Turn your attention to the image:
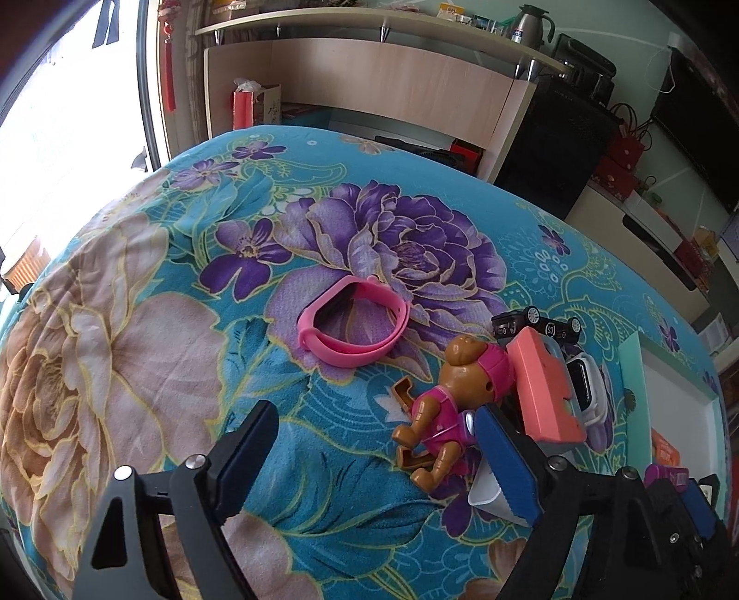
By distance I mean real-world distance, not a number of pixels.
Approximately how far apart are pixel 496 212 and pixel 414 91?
1.146 meters

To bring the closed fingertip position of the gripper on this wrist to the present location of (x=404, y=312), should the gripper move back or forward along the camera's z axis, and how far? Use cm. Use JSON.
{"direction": "forward", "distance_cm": 3.3}

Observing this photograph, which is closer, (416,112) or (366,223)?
(366,223)

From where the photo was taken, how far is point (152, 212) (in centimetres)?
18.0

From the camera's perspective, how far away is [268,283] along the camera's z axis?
0.172 m

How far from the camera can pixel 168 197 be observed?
0.195 meters

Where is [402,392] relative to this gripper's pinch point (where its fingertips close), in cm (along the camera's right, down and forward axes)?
(1.5, 0.0, 1.4)

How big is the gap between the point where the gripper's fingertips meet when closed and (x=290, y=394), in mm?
43

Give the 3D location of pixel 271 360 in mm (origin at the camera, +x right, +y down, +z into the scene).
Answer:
(-55, 19, 144)

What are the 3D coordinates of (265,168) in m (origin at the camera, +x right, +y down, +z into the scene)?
(-0.116, -0.167, 0.252)

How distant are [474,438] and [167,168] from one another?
39.6 centimetres

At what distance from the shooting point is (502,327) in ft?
0.555

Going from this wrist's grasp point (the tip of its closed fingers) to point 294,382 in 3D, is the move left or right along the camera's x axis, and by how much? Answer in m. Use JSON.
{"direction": "left", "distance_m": 0.041}

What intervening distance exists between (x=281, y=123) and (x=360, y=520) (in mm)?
1503

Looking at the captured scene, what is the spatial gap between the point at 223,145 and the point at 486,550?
47.3 centimetres

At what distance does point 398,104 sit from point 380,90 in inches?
4.32

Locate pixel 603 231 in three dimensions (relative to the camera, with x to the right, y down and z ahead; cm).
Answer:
(107.0, -44.4, 95.2)

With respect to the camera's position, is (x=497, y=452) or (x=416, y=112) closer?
(x=497, y=452)

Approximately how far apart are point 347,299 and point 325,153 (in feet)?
0.747

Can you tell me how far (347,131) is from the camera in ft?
4.408

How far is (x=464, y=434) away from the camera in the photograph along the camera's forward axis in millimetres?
116

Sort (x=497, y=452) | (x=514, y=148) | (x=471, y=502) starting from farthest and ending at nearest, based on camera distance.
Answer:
1. (x=514, y=148)
2. (x=471, y=502)
3. (x=497, y=452)

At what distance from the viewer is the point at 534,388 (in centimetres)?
12.1

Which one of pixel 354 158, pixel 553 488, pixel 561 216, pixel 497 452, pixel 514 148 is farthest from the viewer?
pixel 561 216

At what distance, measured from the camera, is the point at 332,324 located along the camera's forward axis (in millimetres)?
165

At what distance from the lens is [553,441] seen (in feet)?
0.334
